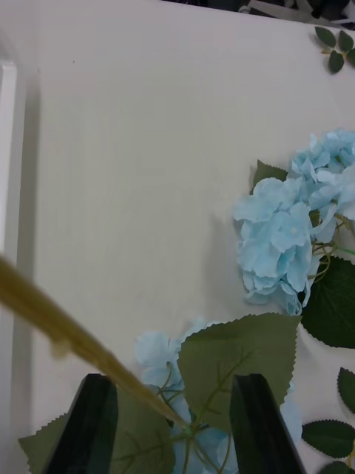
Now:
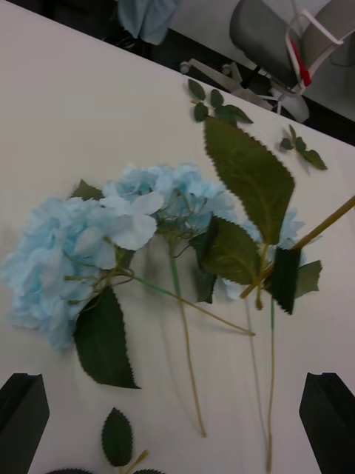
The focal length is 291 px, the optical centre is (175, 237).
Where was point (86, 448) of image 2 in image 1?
[329, 402]
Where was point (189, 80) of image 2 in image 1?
[316, 28]
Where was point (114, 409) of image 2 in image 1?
[341, 368]
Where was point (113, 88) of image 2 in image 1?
[250, 59]
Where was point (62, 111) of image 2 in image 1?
[218, 95]
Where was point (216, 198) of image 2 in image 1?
out of view
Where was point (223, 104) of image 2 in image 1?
[353, 46]
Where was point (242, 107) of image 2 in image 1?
out of view
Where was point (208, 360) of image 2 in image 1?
out of view
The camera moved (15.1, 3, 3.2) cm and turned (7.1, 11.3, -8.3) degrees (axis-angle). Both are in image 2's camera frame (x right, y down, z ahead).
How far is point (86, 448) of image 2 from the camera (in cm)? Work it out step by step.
Same point in image 1: (329, 402)
Lens distortion: too large to triangulate
Depth by eye ~ 25.8 cm
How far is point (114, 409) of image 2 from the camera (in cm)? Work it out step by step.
Same point in image 1: (341, 368)
Lens distortion: small
Corrected for the turn = (341, 368) rotated by (-7.1, -11.3, 8.3) degrees = (258, 420)
Disparity in x = 258 - 114 = 144 px
Pixels from centre = 258 - 175 = 83 px
Depth = (focal length * move right - pixels from centre * move ahead) / disparity = (291 * 15.1 - 83 * 3.2) / 144 = (4394.1 - 265.6) / 144 = 4128.5 / 144 = 28.7 cm
